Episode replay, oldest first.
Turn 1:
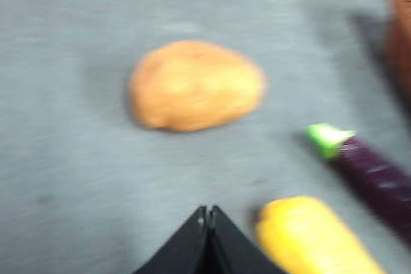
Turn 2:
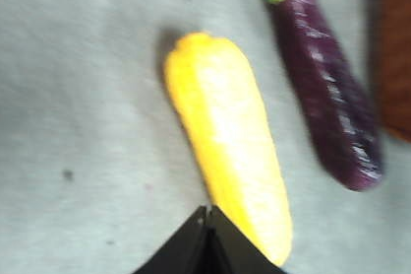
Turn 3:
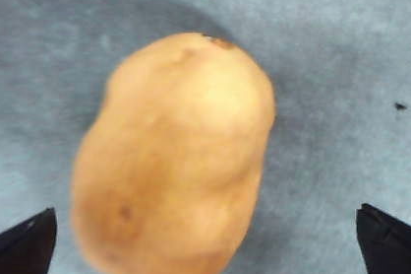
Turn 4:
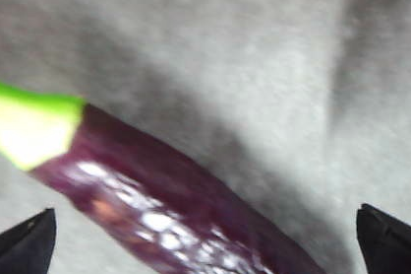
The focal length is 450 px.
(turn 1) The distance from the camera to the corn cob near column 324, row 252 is 26.0cm.
